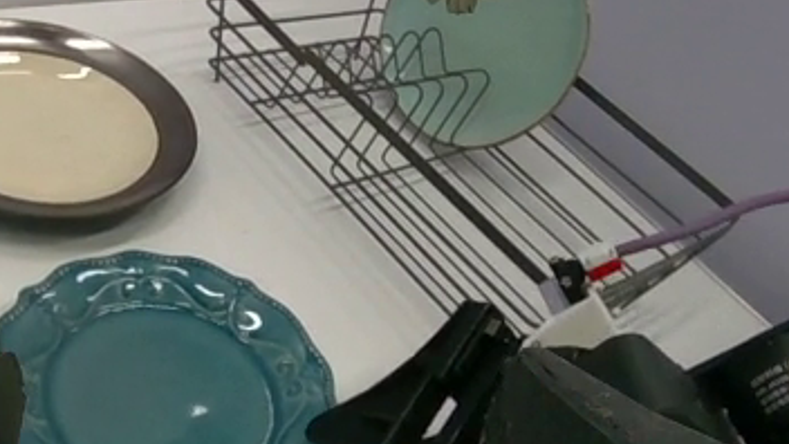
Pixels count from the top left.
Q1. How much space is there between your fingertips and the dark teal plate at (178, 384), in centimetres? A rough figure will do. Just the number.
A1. 38

